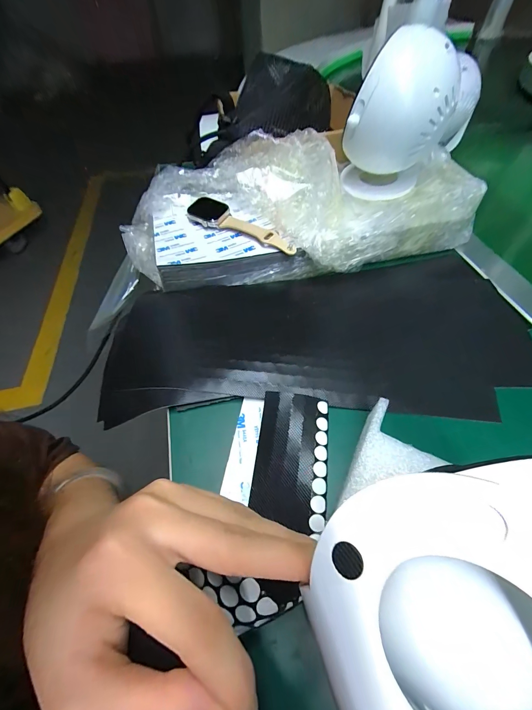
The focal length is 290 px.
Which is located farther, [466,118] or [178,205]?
[466,118]

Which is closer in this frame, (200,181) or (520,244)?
(200,181)

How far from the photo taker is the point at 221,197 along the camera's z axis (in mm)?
340

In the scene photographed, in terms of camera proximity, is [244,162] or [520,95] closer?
[244,162]

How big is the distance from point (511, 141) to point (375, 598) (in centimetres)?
106.1

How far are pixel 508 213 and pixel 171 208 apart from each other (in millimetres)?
798

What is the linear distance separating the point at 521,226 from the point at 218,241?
76.1cm

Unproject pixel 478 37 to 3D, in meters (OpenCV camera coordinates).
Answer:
(0.938, -1.399, 1.260)

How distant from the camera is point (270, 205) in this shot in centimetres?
30.1

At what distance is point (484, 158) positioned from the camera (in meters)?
0.78

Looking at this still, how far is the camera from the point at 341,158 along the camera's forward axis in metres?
0.36

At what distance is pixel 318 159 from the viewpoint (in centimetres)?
30.5

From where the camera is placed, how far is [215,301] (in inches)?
12.39

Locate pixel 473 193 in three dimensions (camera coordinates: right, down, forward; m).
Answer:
(0.206, -0.160, 0.284)

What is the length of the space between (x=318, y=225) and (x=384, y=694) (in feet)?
0.97

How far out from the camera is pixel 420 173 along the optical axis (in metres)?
0.34

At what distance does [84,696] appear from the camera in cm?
8.7

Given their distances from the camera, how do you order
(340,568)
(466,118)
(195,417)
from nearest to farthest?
(340,568), (195,417), (466,118)

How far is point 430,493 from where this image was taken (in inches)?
3.11

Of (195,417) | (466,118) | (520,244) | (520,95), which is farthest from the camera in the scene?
(520,95)

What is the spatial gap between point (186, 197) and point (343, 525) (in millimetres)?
354

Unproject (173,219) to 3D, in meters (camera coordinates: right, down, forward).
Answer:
(-0.102, -0.150, 0.317)

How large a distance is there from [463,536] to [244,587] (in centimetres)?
10.5
